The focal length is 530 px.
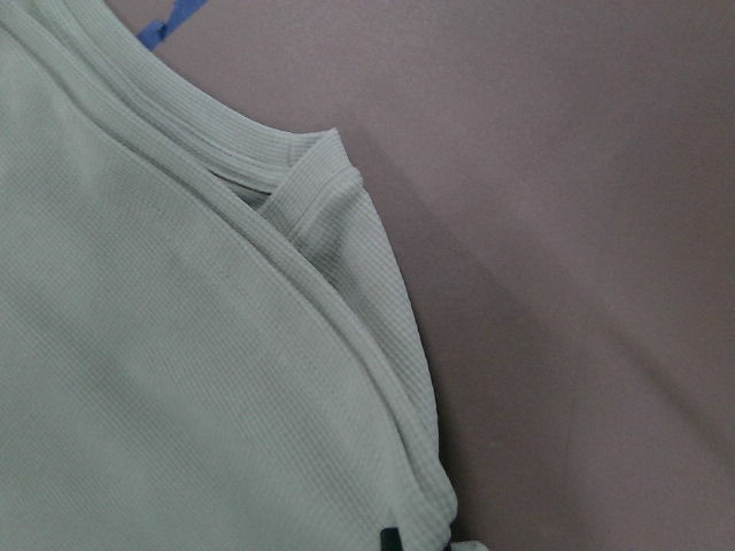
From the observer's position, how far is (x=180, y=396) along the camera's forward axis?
0.208 meters

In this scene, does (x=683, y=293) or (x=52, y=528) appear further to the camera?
(x=52, y=528)

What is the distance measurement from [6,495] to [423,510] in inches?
7.29

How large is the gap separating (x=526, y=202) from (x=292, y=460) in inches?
5.04

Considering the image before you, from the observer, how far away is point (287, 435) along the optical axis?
19.4 cm

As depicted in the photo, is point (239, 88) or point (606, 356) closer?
point (606, 356)

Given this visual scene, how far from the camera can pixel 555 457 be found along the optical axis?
192mm

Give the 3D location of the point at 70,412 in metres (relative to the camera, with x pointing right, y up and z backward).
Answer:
(-0.125, -0.058, -0.222)

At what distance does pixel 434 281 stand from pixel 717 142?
0.112 meters

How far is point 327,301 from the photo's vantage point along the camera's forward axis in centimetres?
19.5

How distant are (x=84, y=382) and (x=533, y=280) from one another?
0.609 ft

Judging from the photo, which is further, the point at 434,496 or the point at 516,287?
the point at 516,287

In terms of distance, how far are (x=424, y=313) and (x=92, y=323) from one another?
0.449 feet

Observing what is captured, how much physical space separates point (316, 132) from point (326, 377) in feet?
0.316

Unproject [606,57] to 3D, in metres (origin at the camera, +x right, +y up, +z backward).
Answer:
(0.088, 0.080, -0.196)

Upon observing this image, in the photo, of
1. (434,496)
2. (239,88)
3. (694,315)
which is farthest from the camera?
(239,88)

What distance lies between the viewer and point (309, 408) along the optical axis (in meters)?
0.193

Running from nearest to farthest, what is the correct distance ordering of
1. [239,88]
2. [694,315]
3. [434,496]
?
1. [434,496]
2. [694,315]
3. [239,88]

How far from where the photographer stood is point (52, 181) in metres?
0.227

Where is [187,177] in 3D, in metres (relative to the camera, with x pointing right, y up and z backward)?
(-0.073, 0.039, -0.213)

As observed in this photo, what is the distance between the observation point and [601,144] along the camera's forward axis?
0.195 meters

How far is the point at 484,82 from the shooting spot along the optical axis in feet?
0.665

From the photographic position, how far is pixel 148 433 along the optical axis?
213mm
